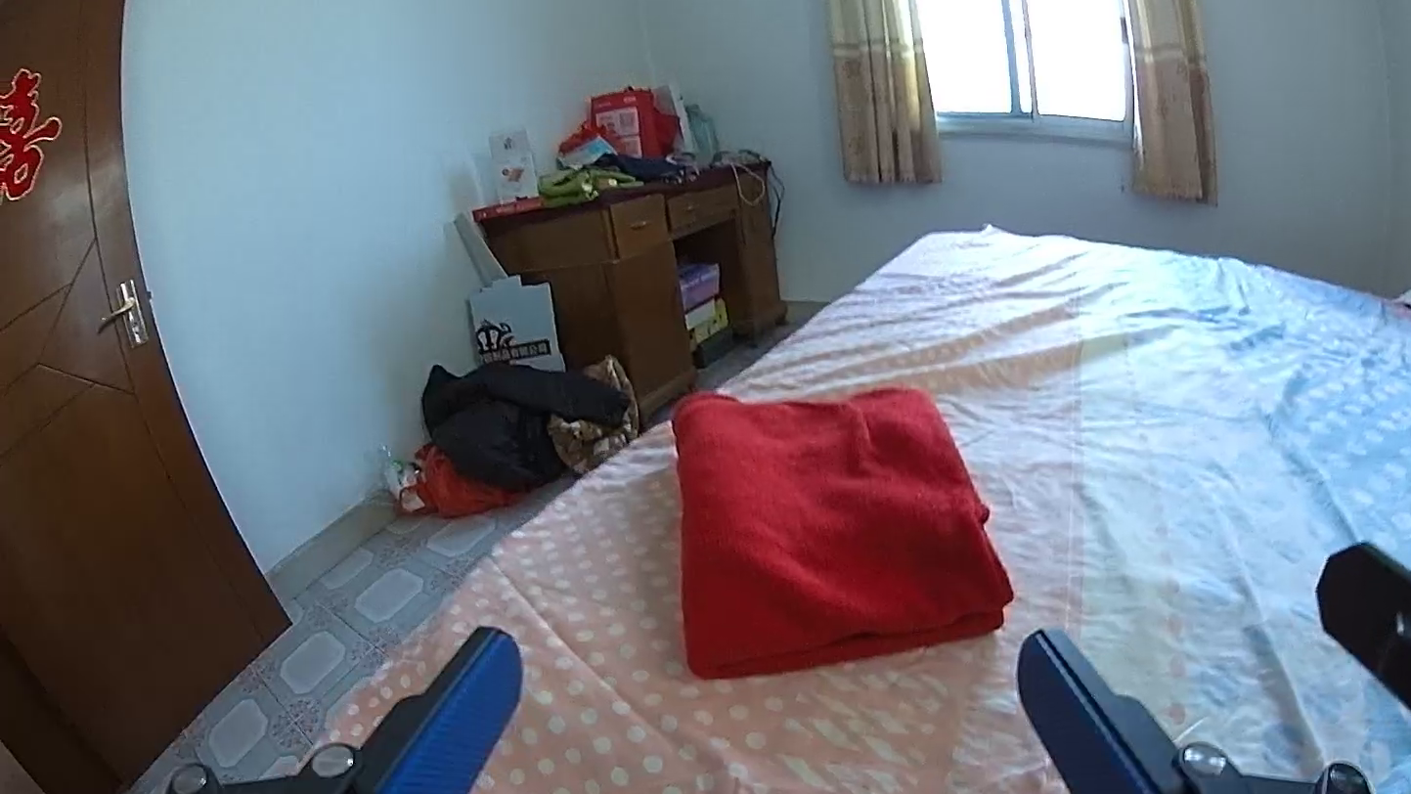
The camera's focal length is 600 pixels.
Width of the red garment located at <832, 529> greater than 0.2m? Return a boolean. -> False
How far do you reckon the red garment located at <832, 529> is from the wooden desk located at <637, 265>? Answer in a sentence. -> Measured point to point, the red garment located at <832, 529> and the wooden desk located at <637, 265> are 1.529m apart.
